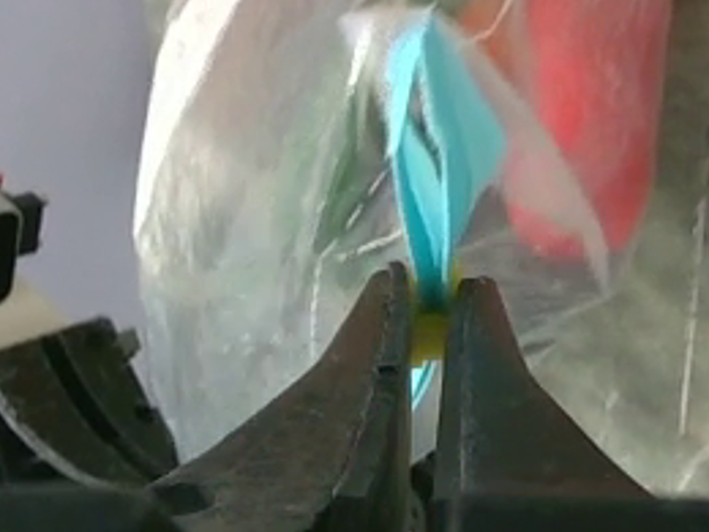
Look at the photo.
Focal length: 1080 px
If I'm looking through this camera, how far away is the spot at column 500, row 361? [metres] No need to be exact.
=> Its depth is about 0.11 metres.
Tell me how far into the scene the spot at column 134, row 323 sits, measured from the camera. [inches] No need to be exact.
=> Looks like 34 inches.
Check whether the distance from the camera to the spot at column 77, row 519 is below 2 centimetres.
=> No.
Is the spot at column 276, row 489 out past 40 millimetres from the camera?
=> Yes.
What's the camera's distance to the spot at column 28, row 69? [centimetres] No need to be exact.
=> Somewhere near 72 centimetres.
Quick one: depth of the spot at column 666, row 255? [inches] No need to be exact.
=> 12 inches from the camera.
